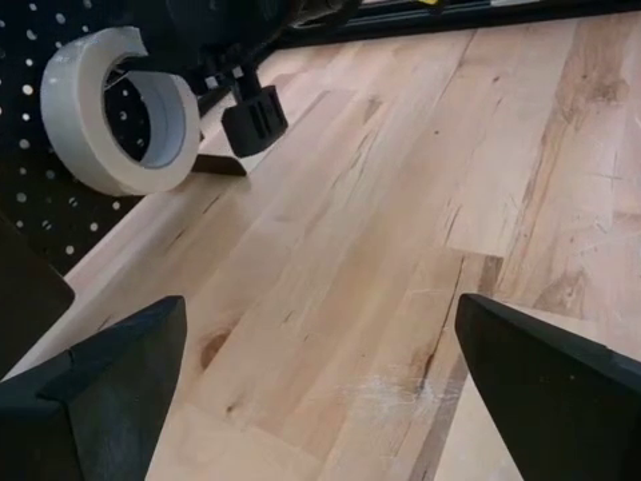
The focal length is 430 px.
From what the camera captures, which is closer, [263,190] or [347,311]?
[347,311]

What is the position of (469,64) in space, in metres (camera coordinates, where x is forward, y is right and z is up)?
(0.422, 0.140, 0.166)

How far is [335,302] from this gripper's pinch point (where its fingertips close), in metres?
0.15

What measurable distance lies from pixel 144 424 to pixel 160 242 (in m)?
0.28

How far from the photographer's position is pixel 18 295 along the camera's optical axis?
204 millimetres

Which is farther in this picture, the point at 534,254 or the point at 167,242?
the point at 167,242

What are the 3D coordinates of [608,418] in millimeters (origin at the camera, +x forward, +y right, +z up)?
(67, 43, -27)

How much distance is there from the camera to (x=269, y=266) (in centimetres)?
29.2

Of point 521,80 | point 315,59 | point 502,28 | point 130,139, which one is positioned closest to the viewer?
point 130,139

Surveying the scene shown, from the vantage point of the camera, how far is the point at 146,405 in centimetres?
8.1

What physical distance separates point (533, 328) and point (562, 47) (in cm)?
40.1

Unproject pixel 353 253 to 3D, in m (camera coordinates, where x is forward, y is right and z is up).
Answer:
(0.281, 0.020, -0.008)

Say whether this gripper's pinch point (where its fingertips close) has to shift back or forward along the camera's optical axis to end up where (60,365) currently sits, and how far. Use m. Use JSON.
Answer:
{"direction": "back", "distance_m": 0.044}

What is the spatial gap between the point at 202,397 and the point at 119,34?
0.24 metres

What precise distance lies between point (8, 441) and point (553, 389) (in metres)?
0.08

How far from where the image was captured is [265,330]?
0.25m

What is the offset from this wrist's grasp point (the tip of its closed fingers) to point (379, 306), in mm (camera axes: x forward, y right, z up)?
(135, 31, -17)

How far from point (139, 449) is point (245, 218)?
267 millimetres

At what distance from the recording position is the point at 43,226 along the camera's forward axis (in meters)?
0.29

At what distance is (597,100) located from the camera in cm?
33.0

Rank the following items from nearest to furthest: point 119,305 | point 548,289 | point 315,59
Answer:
point 548,289, point 119,305, point 315,59

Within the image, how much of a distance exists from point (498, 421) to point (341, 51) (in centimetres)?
51.7

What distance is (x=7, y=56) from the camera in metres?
0.26

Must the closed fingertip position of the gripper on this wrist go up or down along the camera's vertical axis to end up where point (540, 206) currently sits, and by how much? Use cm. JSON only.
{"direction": "up", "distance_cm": 4.1}

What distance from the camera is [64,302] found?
22.8 centimetres

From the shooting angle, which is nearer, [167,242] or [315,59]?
[167,242]

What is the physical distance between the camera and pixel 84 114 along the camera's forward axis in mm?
261
